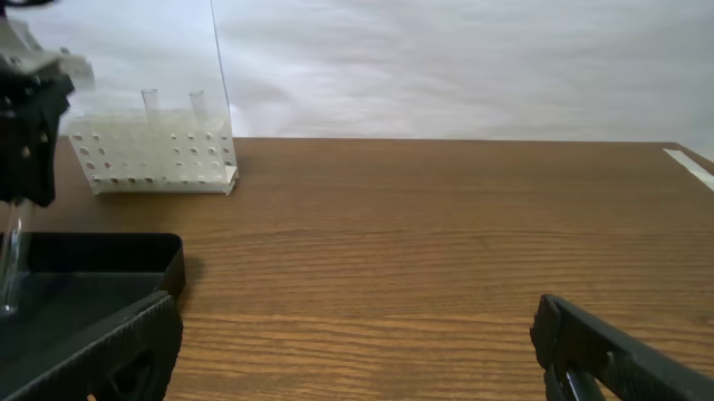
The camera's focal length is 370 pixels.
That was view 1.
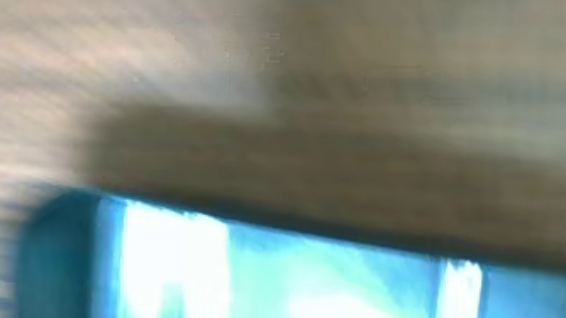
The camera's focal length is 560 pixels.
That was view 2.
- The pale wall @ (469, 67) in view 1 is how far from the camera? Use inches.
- It's roughly 22.2 in from the lens.
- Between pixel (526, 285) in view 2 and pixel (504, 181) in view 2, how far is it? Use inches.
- approx 1.3 in
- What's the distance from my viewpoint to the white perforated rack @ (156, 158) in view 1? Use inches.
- The camera is 17.5 in from the white perforated rack @ (156, 158) in view 1.
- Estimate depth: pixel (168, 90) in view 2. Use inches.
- Estimated at 6.9 in.
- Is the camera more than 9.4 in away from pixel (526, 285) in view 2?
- no
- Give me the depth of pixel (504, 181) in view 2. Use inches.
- I'd say 6.4 in.
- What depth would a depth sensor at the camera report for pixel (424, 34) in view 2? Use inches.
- It's about 6.4 in away.
